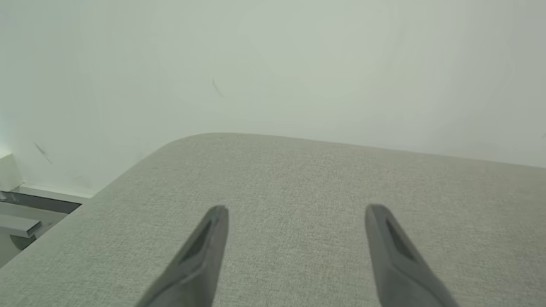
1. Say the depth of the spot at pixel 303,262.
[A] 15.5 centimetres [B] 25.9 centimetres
B
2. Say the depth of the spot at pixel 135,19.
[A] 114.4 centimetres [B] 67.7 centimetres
B
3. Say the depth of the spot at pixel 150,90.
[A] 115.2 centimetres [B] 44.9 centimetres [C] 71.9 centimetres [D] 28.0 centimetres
C
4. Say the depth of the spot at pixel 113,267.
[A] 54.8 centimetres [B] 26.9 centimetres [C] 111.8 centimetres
B
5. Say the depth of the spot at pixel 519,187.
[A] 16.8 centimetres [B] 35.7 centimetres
B
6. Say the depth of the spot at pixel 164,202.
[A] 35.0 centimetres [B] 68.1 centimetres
A
